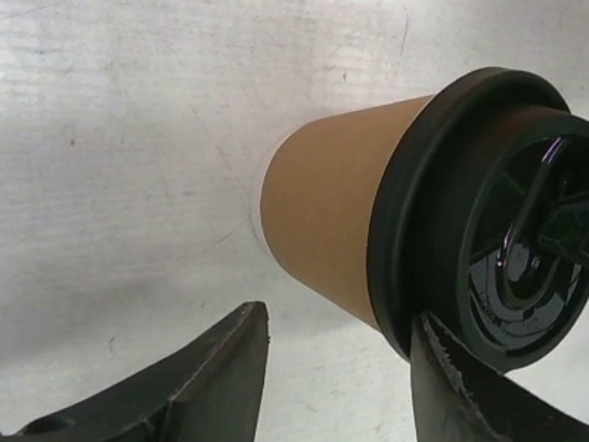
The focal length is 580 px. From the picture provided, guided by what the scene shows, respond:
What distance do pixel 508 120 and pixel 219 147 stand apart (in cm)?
10.8

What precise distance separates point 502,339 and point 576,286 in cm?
3.6

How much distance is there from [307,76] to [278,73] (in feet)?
0.04

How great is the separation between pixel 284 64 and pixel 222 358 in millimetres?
140

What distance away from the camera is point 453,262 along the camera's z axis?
0.13 metres

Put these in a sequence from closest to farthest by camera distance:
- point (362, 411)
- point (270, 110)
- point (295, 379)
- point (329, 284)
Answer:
point (329, 284), point (270, 110), point (295, 379), point (362, 411)

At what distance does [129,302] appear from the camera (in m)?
0.20

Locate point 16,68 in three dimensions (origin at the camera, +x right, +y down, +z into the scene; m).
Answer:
(-0.079, -0.043, 0.176)

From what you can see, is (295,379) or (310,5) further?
(295,379)

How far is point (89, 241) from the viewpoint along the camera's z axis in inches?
7.59

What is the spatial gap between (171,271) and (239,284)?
2.7 centimetres

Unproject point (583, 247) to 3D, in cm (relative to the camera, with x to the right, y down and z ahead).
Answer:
(7.7, 0.7, 14.8)

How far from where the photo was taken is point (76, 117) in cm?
18.6

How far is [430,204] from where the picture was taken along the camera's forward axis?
0.14 m

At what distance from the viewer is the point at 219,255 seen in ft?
0.71

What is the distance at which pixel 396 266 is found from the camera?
13.9 cm

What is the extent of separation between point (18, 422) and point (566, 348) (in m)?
0.31

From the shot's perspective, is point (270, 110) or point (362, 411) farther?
point (362, 411)

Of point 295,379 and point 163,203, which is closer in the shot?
point 163,203

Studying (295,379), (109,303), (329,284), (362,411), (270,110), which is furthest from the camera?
(362,411)

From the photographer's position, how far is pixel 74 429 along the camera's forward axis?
0.07 metres

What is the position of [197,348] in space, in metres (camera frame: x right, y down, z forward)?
(-0.018, 0.024, 0.111)

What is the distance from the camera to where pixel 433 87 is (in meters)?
0.26
